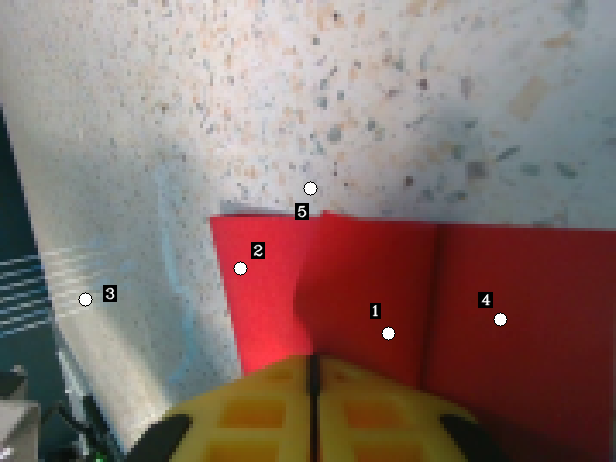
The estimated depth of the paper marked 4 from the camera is 6 centimeters.
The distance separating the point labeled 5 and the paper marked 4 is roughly 5 centimeters.
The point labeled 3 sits 33 centimeters from the camera.
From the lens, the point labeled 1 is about 7 centimeters away.
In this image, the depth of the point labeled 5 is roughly 8 centimeters.
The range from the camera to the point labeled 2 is 11 centimeters.
